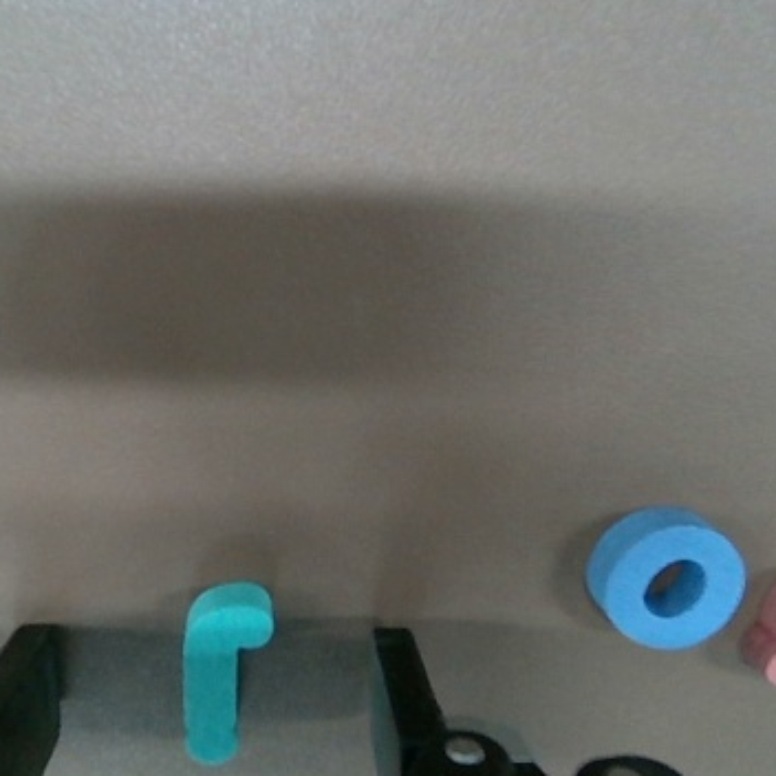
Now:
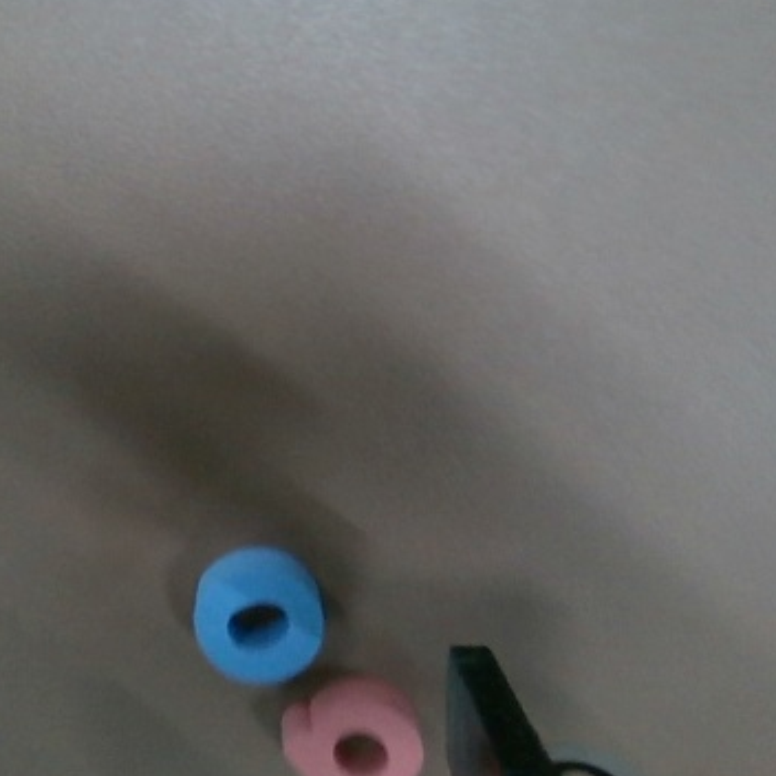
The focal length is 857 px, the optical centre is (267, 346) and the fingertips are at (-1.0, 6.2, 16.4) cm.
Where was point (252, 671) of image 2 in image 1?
[694, 630]
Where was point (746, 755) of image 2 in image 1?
out of view
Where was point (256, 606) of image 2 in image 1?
[660, 573]
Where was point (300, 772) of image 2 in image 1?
out of view
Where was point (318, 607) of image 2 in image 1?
[720, 536]
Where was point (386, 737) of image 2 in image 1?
out of view
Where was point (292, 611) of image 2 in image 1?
[696, 555]
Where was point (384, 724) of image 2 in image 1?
out of view
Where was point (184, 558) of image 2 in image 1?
[558, 572]
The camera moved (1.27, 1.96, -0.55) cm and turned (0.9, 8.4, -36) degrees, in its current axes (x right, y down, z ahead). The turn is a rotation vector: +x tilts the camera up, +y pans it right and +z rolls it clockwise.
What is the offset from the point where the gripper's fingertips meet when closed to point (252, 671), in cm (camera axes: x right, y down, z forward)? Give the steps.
Same point in image 1: (694, 630)
Lens distortion: small
Without the rotation = (694, 630) rotated by (-0.9, -8.4, 36) degrees = (319, 785)
Parallax in y = 785 - 671 = 114 px
Pixels from centre = 785 - 346 = 439 px
Depth = (focal length · move down - pixels from centre · move ahead) / parallax = (857 · 1.96 - 439 · (-0.55)) / 114 = (1679.72 - (-241.45)) / 114 = 1921.17 / 114 = 16.9 cm
Right of the camera = (x - centre x) · depth / focal length = (252 - 267) · 16.9 / 857 = -0.3 cm
Down from the camera = (y - centre y) · depth / focal length = (671 - 346) · 16.9 / 857 = 6.4 cm
Offset = (right, down, depth) - fingertips = (-0.3, 6.4, 16.9) - (-1.0, 6.2, 16.4) = (0.7, 0.2, 0.5) cm
Between the fingers? yes
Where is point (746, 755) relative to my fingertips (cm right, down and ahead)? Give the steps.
Same point in image 1: out of view, so can't triangulate
Estimated depth ≈ 17.6 cm
Right of the camera ≈ 10.0 cm
Down from the camera ≈ 8.5 cm
Offset = (right, down, depth) - fingertips = (10.0, 8.5, 17.6) - (-1.0, 6.2, 16.4) = (11.0, 2.3, 1.2) cm
Between the fingers? no
